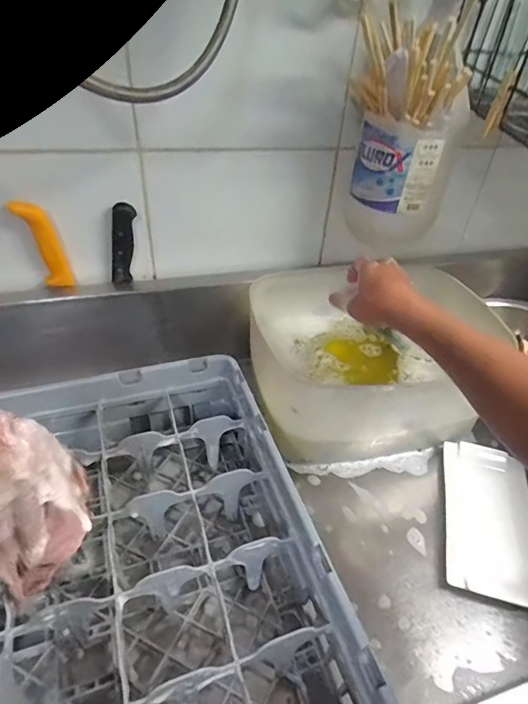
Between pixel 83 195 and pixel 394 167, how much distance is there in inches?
17.79

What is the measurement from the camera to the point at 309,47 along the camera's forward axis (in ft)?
2.054

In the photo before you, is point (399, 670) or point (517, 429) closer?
point (517, 429)

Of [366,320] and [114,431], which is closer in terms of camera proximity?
[366,320]

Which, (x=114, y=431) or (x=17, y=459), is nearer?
(x=17, y=459)

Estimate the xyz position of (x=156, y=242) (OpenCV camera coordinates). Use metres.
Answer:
(-0.173, -0.175, 0.728)

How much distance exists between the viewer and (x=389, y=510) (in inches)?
25.04

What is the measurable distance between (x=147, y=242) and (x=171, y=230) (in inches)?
1.68

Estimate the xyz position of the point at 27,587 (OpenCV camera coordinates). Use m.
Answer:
(-0.194, 0.195, 0.368)

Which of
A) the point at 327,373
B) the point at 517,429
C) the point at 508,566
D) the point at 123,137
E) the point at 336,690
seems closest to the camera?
the point at 517,429

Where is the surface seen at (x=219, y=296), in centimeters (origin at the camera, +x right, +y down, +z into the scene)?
(-7.3, -9.1, 74.5)

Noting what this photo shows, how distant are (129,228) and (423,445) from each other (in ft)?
1.884

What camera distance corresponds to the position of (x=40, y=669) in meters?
0.457

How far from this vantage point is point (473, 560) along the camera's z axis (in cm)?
57.1

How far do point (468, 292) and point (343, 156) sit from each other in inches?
12.02

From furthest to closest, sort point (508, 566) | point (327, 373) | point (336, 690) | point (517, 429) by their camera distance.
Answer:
1. point (327, 373)
2. point (508, 566)
3. point (336, 690)
4. point (517, 429)

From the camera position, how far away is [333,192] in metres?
0.745

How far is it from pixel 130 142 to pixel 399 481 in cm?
62.6

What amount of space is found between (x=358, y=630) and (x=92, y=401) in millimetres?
444

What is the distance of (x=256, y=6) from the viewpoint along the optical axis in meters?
0.556

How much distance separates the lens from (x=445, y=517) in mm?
627

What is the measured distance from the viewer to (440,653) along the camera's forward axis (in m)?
0.498

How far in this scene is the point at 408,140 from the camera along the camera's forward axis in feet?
1.882
